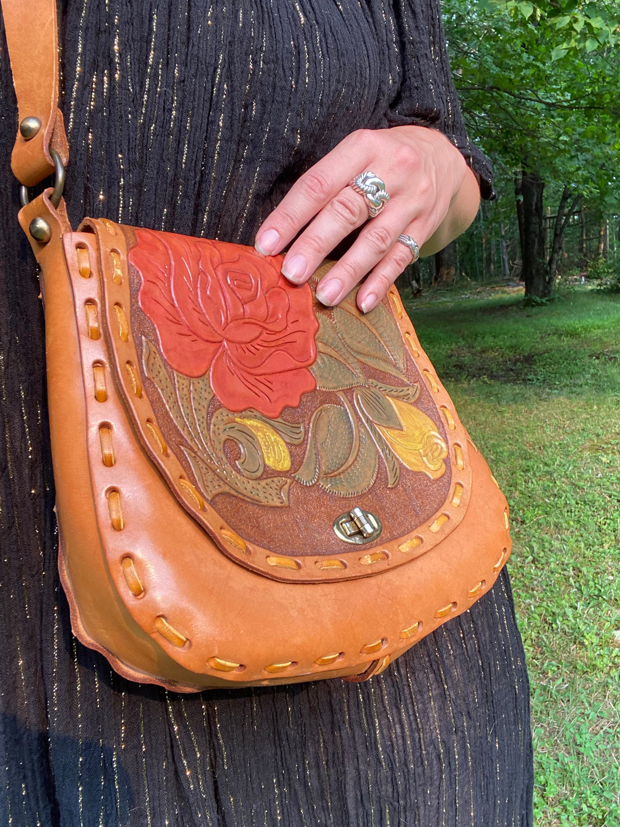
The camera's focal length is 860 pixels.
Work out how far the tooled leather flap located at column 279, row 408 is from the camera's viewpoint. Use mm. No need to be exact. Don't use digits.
four hundred ninety-two millimetres
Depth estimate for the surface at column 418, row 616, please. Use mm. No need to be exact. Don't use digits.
four hundred sixty-one millimetres
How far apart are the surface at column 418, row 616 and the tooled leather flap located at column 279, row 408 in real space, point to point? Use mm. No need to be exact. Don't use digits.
one hundred thirty-nine millimetres
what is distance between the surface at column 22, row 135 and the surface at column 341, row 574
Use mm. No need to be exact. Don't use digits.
two hundred seventy-five millimetres
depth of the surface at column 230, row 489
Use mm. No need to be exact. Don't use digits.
four hundred forty-seven millimetres
